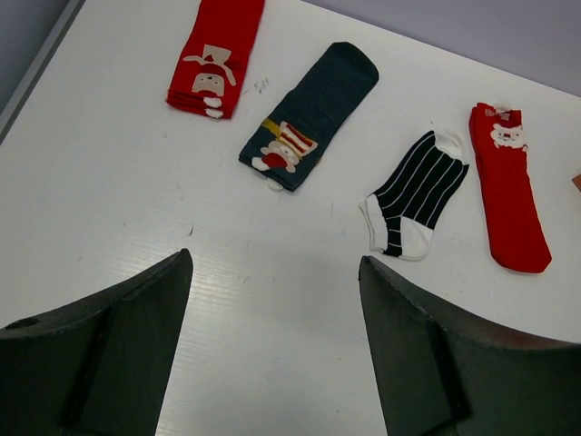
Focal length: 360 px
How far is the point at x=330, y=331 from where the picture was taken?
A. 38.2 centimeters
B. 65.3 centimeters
A
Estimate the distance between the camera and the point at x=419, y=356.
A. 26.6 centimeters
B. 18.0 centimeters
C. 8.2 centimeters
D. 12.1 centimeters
C
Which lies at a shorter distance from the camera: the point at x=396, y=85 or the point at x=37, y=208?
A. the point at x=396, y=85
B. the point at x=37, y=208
B
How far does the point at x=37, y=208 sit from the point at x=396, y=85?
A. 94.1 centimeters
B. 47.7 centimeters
B
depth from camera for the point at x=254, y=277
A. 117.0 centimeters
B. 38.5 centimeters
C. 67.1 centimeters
B
